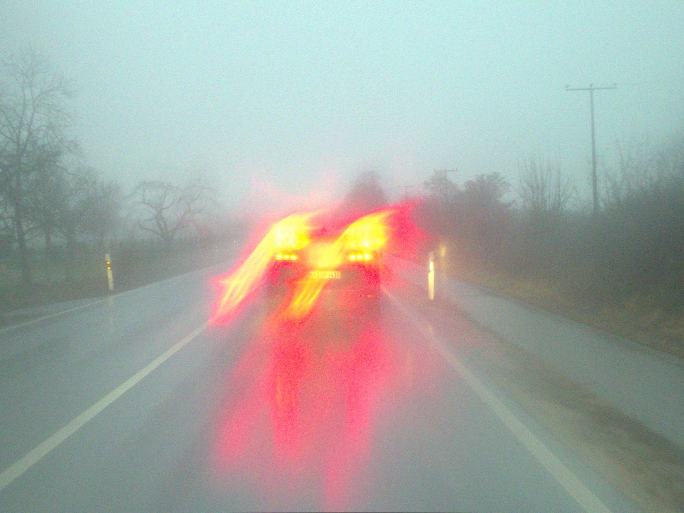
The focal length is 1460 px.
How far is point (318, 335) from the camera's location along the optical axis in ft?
70.3

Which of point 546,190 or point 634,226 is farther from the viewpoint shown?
point 546,190

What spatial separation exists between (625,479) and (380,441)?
11.8m

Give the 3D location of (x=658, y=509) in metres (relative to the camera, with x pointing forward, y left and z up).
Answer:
(8.42, -1.82, -1.45)

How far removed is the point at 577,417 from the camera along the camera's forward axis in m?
12.7

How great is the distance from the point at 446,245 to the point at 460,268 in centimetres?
60

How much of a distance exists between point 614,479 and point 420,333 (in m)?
11.8

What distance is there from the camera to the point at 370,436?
2136 cm

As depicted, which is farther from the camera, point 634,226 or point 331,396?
point 634,226

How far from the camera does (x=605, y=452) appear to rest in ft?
34.4

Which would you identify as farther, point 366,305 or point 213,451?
point 366,305

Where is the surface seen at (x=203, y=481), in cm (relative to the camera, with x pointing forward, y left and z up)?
(892, 84, -136)

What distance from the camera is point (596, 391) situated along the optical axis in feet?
50.8

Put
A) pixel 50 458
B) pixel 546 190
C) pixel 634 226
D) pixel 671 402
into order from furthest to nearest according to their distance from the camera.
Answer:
1. pixel 546 190
2. pixel 634 226
3. pixel 671 402
4. pixel 50 458

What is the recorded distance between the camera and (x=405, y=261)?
70.3ft

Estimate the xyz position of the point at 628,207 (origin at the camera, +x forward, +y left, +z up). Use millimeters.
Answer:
(33759, -6603, 1117)

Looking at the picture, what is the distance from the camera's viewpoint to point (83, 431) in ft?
36.5

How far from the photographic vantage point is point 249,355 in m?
21.3

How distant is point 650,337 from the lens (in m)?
23.4

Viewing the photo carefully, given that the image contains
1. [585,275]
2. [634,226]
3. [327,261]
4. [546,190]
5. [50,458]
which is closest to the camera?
[50,458]

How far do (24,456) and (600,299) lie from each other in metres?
24.4

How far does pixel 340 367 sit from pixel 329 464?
4.65ft

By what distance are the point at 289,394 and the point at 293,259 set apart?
1.96 metres
